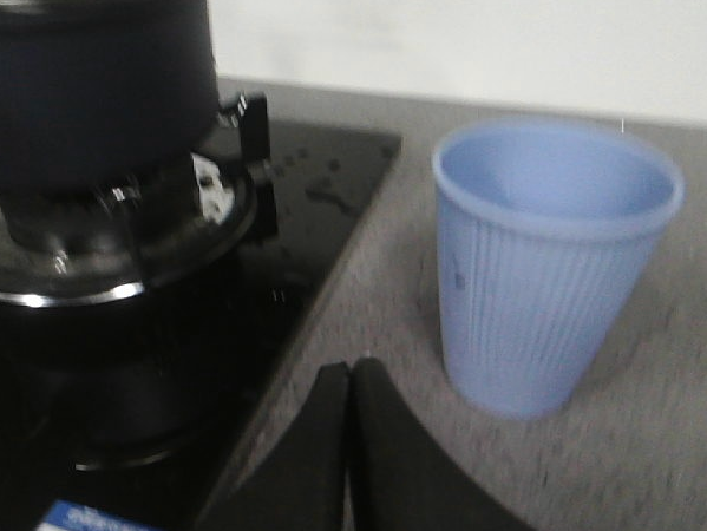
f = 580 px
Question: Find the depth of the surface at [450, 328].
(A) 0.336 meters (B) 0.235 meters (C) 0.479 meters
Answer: B

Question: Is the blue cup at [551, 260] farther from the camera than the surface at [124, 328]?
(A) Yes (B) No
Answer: B

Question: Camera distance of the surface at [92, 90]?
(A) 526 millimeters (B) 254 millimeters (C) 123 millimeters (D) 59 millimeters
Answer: B

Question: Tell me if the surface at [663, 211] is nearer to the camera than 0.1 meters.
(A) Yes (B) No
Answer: B

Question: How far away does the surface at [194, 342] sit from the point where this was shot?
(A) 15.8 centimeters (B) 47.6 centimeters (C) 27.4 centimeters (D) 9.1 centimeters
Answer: C

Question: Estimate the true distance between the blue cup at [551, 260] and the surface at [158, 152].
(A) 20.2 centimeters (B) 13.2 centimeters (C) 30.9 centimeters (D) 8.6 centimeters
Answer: A

